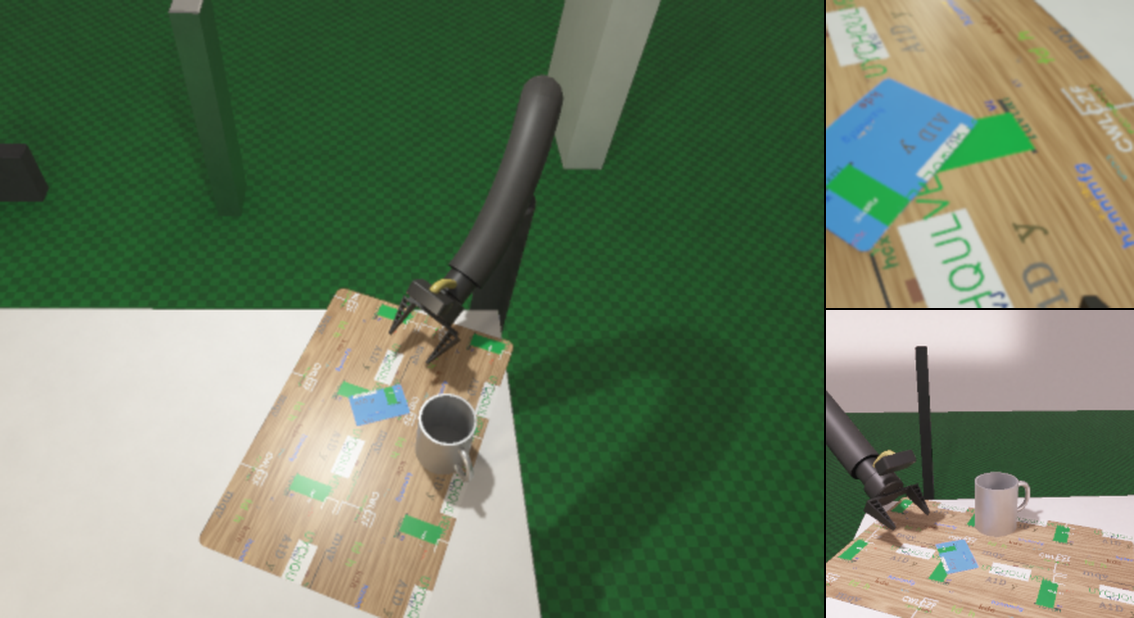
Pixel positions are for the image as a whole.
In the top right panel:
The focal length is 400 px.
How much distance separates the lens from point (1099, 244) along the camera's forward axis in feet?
0.519

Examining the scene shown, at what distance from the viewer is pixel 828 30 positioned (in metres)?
0.228

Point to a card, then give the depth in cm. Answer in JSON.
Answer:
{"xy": [872, 161], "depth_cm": 16.6}

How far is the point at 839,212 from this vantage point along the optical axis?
0.146 m

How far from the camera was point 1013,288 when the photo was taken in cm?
13.9

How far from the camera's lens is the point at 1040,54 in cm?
24.3

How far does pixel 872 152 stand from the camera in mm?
169
